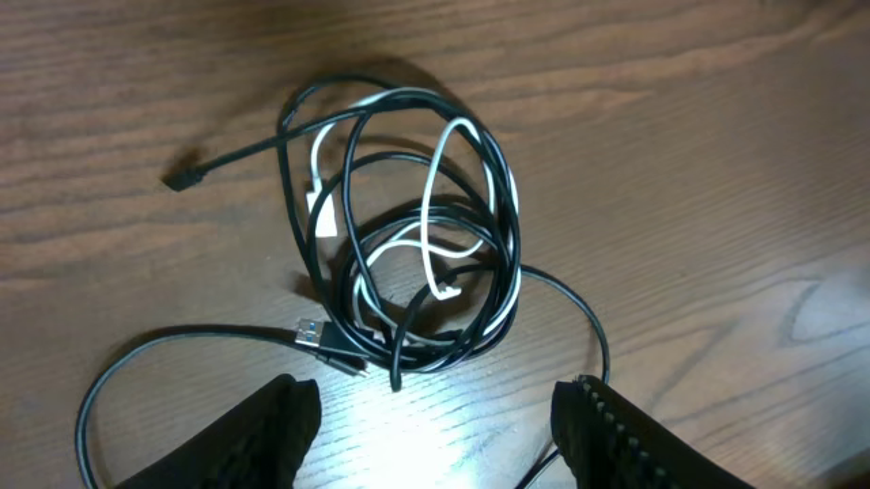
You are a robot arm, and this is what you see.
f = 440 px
[INFO] the white plug at (328,230) camera distance: 25.5 centimetres
[INFO] the white plug at (328,230) side-to-side offset: 6.3 centimetres left
